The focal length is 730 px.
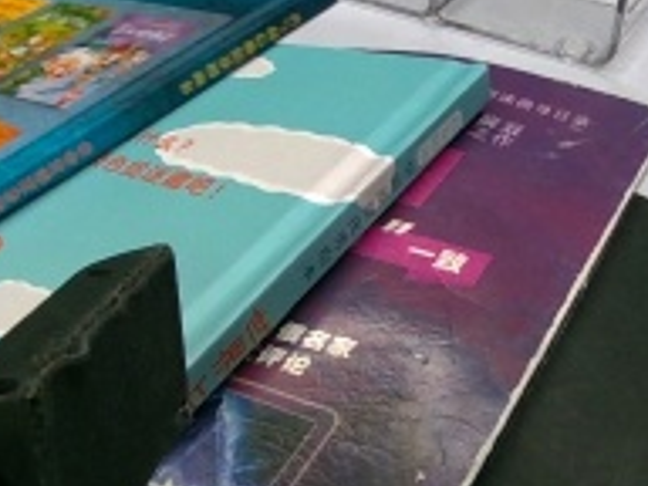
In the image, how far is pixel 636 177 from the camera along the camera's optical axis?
0.562ft

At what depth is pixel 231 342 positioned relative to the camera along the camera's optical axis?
0.454 feet

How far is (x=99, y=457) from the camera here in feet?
0.254

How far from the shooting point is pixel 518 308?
0.483ft

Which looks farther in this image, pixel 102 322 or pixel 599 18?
pixel 599 18

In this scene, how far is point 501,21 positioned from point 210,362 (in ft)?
0.744

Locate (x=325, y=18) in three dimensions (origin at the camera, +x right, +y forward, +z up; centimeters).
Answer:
(0.2, 32.4, 9.8)

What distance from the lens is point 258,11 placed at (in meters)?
0.238

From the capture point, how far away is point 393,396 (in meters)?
0.136

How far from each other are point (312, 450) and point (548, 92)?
4.80 inches

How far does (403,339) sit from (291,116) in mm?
72

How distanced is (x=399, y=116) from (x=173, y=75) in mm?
73

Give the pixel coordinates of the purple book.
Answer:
(362, 416)

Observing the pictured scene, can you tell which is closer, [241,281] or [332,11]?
[241,281]

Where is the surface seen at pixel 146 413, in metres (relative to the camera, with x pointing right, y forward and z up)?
(-0.021, 0.089, -0.020)

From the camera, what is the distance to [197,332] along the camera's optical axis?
13.8 centimetres

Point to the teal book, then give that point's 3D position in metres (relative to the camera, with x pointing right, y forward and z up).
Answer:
(197, 234), at (-0.027, 0.161, 0.002)

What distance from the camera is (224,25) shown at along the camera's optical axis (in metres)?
0.237
